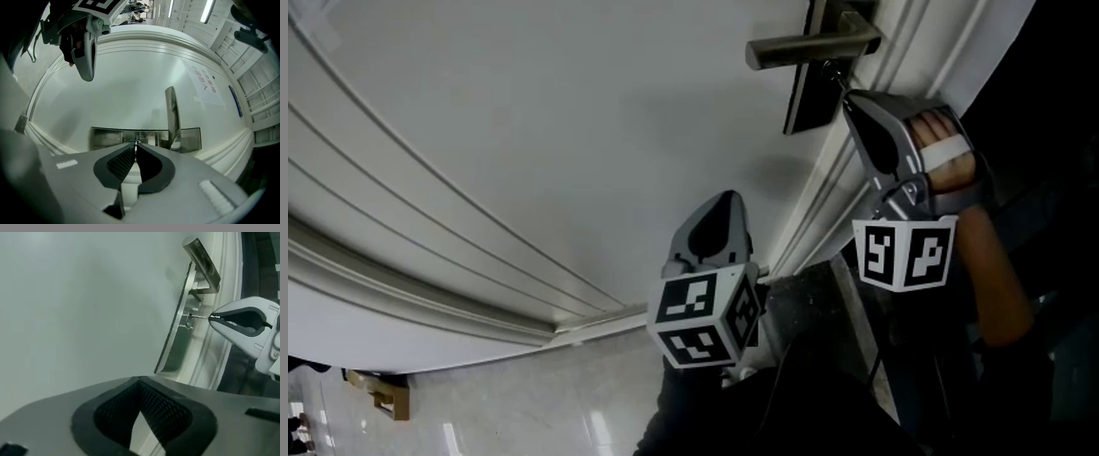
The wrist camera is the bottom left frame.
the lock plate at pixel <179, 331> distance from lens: 23.1 centimeters
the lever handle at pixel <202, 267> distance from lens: 15.7 centimeters
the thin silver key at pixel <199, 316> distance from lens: 25.6 centimeters
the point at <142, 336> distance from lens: 19.4 centimeters
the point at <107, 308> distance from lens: 15.0 centimeters
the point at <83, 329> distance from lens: 14.0 centimeters
